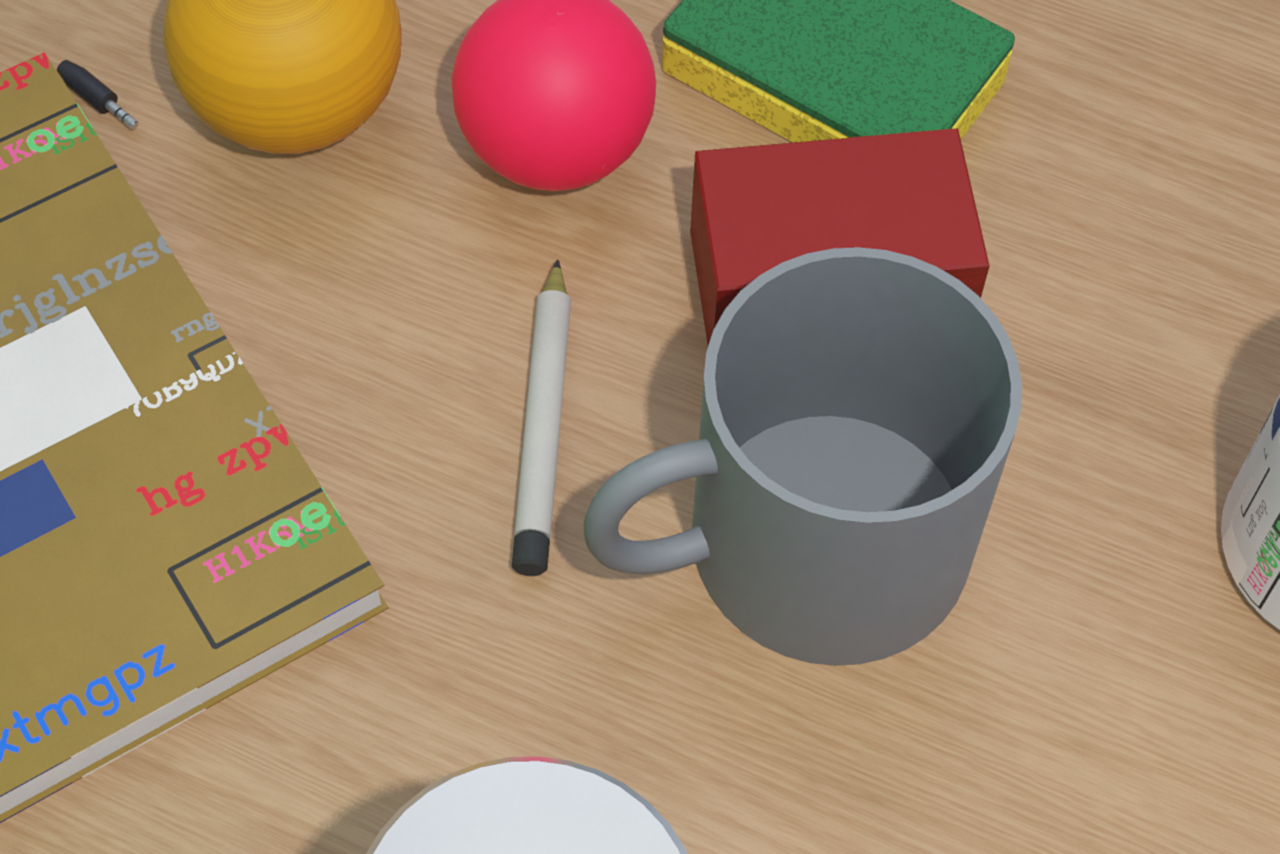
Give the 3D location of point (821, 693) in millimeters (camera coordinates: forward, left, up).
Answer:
(674, -54, -79)

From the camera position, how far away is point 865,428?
2.343 feet

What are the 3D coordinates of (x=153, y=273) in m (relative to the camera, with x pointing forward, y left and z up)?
(0.723, 0.155, 0.049)

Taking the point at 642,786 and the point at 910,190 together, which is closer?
the point at 642,786

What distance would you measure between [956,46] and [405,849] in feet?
1.231

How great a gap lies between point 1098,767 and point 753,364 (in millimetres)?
155

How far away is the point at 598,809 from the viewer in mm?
508

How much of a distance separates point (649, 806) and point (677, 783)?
0.152 m

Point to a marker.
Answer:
[542, 428]

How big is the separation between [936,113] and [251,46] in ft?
0.731

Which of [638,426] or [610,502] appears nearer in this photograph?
[610,502]

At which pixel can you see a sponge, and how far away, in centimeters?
(840,63), 75.7 centimeters

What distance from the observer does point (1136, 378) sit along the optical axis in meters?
0.729

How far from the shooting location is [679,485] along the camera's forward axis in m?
0.708

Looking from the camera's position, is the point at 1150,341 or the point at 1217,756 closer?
the point at 1217,756

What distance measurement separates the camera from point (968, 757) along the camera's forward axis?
2.183ft

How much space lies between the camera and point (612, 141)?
2.370 ft

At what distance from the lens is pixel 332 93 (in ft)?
2.370

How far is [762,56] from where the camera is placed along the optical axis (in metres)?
0.758
